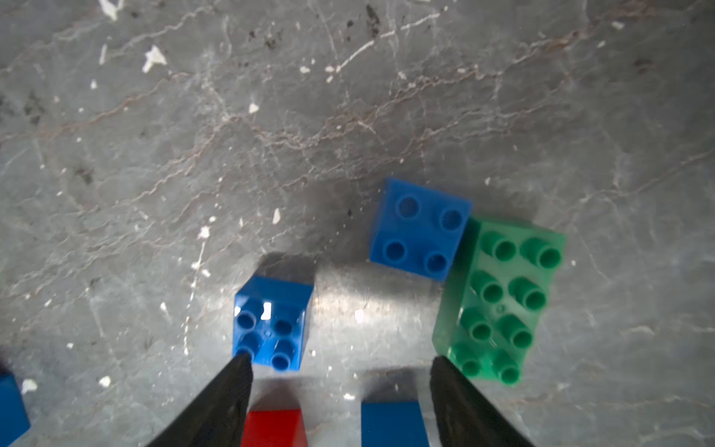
The depth of the loose blue square brick seen at [271, 321] is 11cm.
The gap from the gripper tips to the long translucent green brick seen at [499, 302] is around 7cm.
Pointing the fingers straight at the loose blue square brick seen at [271, 321] calls for a shift of 3cm to the left and 0cm up.
